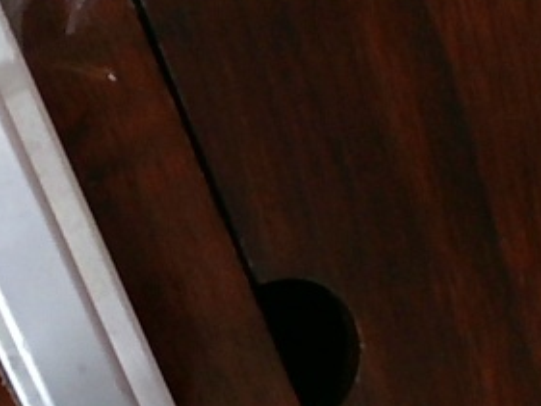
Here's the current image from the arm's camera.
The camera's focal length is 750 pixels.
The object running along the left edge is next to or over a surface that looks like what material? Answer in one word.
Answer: Wood
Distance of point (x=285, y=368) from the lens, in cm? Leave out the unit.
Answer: 19.2
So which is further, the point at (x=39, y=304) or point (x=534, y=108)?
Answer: point (x=534, y=108)
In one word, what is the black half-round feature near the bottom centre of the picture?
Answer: Hole
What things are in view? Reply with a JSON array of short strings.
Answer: ["dark brown wooden surface", "thin dark seam", "half-round hole", "pale grey-white strip"]
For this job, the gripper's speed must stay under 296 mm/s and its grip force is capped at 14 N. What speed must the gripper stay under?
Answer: The gripper must stay under 296 mm/s.
